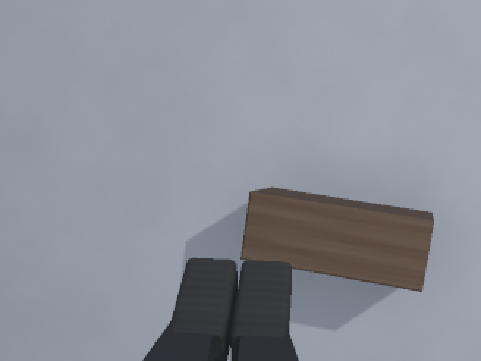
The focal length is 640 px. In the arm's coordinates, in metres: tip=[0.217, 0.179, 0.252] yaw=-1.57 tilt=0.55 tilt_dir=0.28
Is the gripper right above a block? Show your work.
Block: pixel (339, 236)
Going straight down, the gripper lands at: (337, 212)
Error right in the image: about 0.001 m
Error up in the image: about -0.011 m
Image right, in the arm's axes = (cos(yaw), sin(yaw)) = (cos(-1.57), sin(-1.57)) = (0.001, -1.000)
Image up, in the arm's axes = (-sin(yaw), cos(yaw)) = (1.000, 0.001)
Move = error right * image right + error up * image up = 0.001 * (0.001, -1.000) + (-0.011) * (1.000, 0.001) = (-0.011, -0.001) m
New position = tip + move = (0.217, 0.179) + (-0.011, -0.001) = (0.206, 0.178) m
Length of the move = sqrt((-0.011)^2 + (-0.001)^2) = 0.011 m
Lined up (within 0.02 m)? 0.011 < 0.02, so yes
